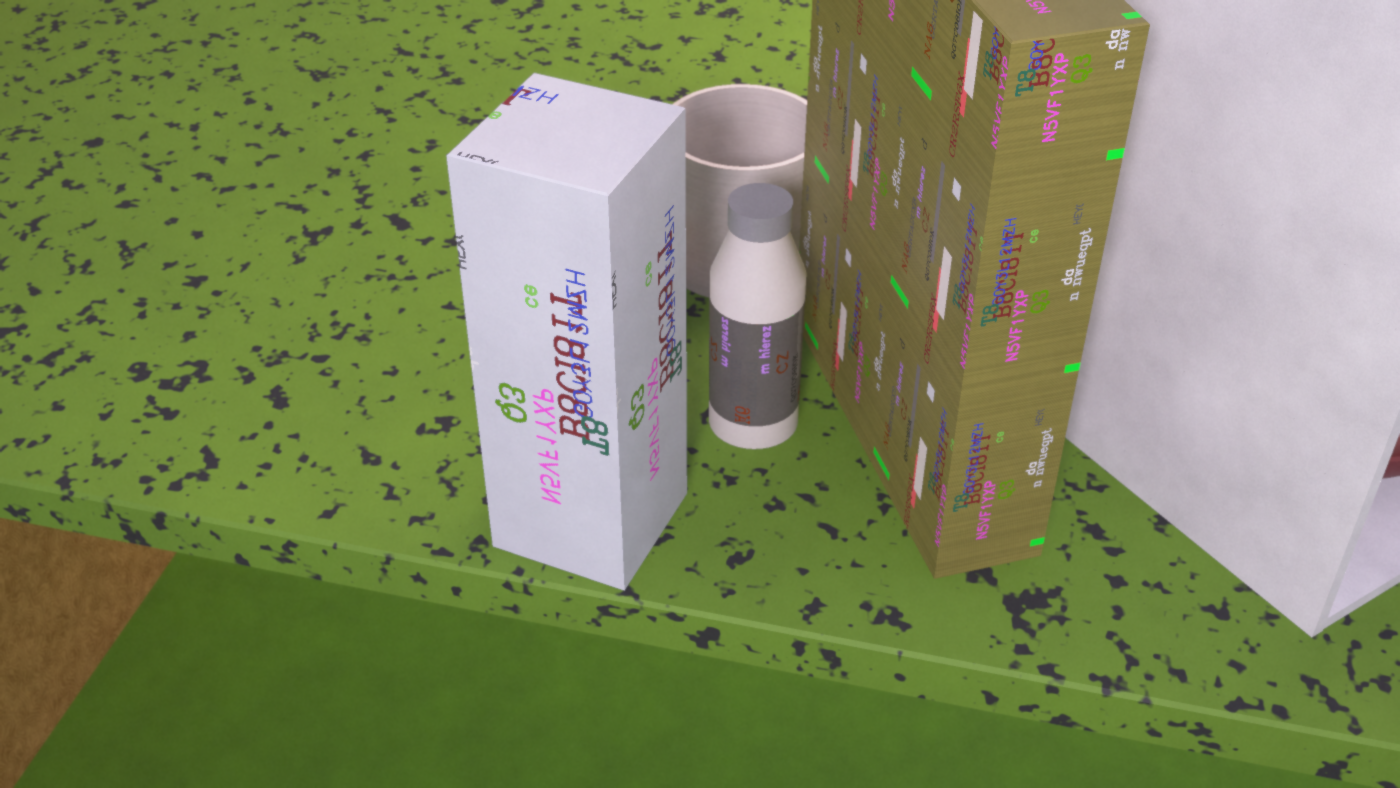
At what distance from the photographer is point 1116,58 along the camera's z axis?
56.5 centimetres

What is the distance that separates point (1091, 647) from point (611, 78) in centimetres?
55.5

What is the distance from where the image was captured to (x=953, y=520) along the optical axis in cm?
70.3

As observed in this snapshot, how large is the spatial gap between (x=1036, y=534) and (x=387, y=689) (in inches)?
41.05

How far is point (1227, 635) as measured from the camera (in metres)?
0.701

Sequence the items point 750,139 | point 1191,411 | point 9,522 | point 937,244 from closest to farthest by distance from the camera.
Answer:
point 937,244
point 1191,411
point 750,139
point 9,522

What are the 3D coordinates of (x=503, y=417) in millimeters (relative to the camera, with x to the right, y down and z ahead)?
(-85, 10, 681)

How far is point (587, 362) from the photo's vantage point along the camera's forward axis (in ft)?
2.095

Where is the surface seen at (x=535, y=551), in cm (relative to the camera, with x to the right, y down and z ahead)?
(-7.6, 7.3, 72.9)

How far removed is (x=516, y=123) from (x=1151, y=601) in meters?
0.355

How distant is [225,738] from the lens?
1.574m

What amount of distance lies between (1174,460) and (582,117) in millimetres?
323

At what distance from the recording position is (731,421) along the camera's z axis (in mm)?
786

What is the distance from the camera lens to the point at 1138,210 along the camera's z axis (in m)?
0.697

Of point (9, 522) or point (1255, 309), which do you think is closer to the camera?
point (1255, 309)

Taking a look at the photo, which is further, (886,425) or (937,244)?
(886,425)

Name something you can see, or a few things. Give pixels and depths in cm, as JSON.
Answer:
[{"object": "box", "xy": [577, 320], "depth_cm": 62.6}]

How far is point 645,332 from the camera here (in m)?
0.655
